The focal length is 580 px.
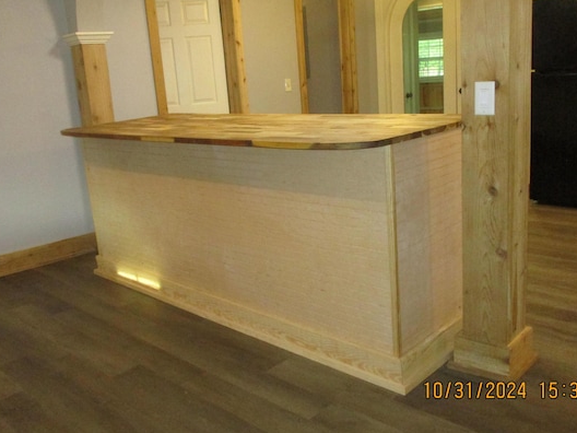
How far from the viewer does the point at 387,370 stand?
231cm

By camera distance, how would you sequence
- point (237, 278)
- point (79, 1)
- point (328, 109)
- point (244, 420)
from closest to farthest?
point (244, 420) < point (237, 278) < point (79, 1) < point (328, 109)

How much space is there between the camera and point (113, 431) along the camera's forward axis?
7.05 feet

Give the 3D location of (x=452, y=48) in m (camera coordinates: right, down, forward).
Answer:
(1.72, -1.75, 6.04)

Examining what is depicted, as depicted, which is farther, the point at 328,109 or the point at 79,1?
the point at 328,109

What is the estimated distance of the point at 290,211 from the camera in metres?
2.52

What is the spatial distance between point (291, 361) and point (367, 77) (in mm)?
4551

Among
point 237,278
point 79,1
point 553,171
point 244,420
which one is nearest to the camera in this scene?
point 244,420

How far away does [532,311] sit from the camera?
9.41ft

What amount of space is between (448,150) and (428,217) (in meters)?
0.29

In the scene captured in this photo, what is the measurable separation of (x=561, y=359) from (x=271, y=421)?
122cm

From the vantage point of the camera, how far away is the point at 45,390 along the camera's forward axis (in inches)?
97.1

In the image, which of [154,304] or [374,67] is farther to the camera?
[374,67]

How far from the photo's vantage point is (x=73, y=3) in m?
3.95

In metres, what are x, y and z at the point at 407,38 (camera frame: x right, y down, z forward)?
(1.32, -1.98, 6.46)

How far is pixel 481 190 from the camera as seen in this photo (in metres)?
2.18

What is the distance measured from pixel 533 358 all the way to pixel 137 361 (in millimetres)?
1715

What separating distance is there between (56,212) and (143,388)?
2.26 metres

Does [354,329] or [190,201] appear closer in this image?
[354,329]

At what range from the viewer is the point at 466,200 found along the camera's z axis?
224 centimetres

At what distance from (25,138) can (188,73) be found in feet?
4.88

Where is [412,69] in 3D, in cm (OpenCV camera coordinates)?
(140, -166, 655)

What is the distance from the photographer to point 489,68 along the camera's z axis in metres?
2.04
